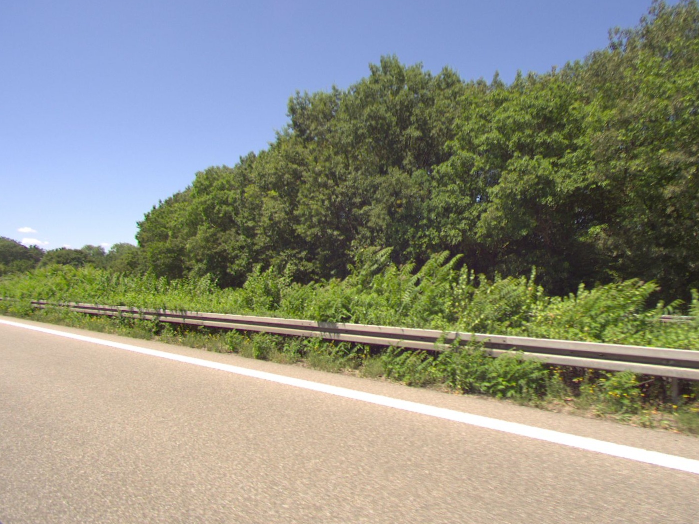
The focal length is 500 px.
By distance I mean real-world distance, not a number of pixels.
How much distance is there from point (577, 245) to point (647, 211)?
4.74 meters

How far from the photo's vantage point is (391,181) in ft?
114

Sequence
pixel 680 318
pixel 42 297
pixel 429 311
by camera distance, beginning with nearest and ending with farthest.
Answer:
1. pixel 680 318
2. pixel 429 311
3. pixel 42 297

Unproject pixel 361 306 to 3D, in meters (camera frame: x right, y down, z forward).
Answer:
(0.22, 0.78, 8.85)

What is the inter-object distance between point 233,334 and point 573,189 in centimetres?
2211

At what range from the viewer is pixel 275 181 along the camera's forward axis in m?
47.3

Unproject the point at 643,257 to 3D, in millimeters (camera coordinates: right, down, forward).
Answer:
(17931, -259, 29395)

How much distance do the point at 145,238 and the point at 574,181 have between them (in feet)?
230

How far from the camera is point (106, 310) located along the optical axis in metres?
16.4

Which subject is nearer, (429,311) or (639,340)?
(639,340)

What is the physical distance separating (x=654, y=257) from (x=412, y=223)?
15246 mm

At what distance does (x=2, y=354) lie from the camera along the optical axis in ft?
35.4

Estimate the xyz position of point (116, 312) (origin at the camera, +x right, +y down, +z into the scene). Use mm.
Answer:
(-7158, 1531, 15866)

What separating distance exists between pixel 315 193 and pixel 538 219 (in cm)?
1847

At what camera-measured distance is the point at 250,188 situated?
53.4 m

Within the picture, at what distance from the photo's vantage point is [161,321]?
535 inches

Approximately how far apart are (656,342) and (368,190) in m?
33.3

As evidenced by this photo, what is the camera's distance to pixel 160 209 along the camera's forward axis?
81.8 meters

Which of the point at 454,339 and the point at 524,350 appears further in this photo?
the point at 454,339

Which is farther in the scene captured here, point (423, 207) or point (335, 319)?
point (423, 207)

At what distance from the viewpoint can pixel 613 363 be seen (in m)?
5.48

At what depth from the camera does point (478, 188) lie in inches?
1332

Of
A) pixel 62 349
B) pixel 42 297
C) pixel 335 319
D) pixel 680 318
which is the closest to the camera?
pixel 680 318
